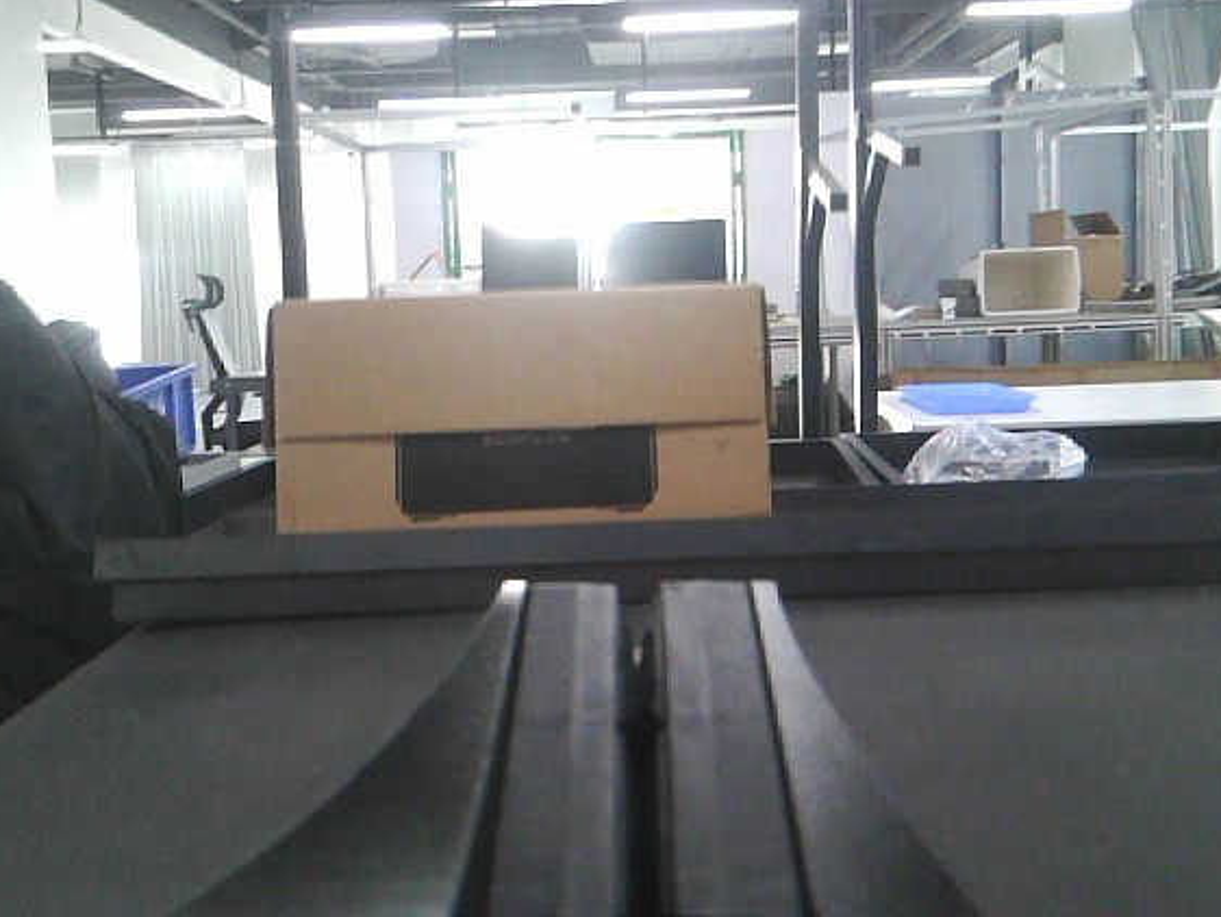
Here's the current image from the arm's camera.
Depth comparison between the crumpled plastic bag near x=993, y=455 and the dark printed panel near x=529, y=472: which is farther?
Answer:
crumpled plastic bag
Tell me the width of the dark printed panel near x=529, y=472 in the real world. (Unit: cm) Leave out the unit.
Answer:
7.3
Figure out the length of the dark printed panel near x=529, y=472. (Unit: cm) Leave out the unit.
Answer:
24.0
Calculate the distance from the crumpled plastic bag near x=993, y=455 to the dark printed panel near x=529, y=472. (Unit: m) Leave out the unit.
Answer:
0.988
